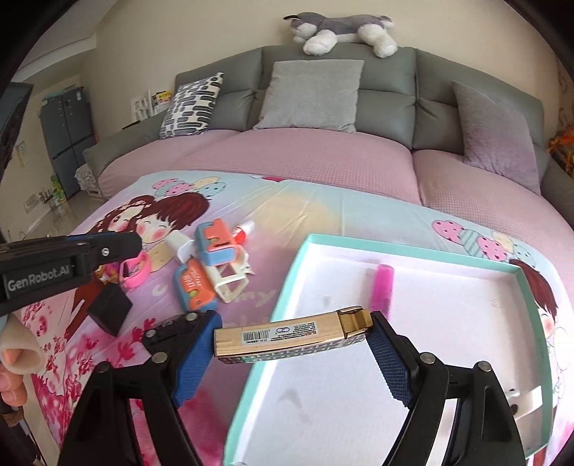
State how much farther from the camera pixel (236, 93) is than pixel (120, 267).
a) 69.8 cm b) 34.1 cm
a
For this image, determine the depth of pixel (168, 115).
a) 92.7 cm b) 203.7 cm
a
Work out whether pixel (310, 394) or pixel (295, 354) is the more distant one.
a) pixel (295, 354) b) pixel (310, 394)
b
